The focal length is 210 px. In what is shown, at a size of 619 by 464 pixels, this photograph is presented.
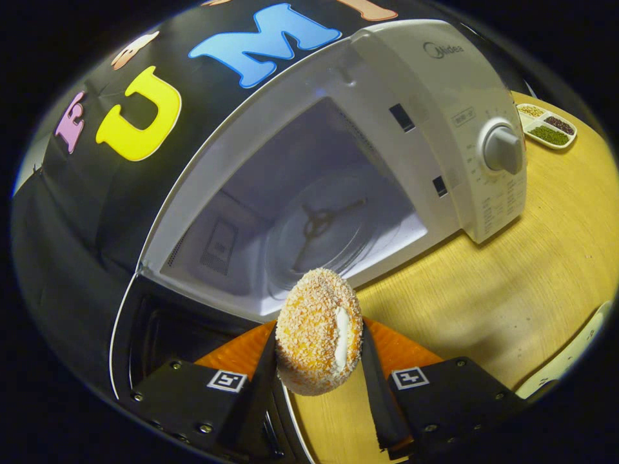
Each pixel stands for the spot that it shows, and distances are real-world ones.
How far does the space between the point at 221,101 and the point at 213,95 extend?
0.033 m

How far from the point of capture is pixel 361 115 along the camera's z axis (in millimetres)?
110

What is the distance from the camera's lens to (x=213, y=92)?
0.357m

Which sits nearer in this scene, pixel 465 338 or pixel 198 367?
pixel 198 367

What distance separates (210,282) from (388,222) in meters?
0.256

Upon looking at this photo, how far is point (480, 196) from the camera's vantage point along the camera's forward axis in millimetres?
119

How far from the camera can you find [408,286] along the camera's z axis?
215 mm

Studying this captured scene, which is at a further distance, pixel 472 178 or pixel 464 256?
pixel 464 256

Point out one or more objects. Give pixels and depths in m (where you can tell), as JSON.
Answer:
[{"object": "open microwave", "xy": [393, 129], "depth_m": 0.116}, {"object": "crumb-coated pastry", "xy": [320, 330], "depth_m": 0.103}, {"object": "microwave door", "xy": [175, 328], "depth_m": 0.184}, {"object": "wooden table", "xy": [483, 283], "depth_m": 0.152}, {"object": "round dial", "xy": [503, 149]}]

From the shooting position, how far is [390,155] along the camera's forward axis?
13.1 cm

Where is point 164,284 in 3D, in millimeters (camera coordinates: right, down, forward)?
(-186, 74, 209)

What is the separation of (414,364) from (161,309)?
25.7 centimetres

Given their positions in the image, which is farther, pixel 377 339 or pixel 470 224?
pixel 470 224

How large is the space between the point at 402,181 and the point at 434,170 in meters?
0.031

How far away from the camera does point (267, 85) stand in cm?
9.0

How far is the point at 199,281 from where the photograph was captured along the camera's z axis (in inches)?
9.76

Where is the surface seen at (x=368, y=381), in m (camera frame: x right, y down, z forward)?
(0.029, 0.085, 0.075)

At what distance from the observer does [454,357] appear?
0.129m
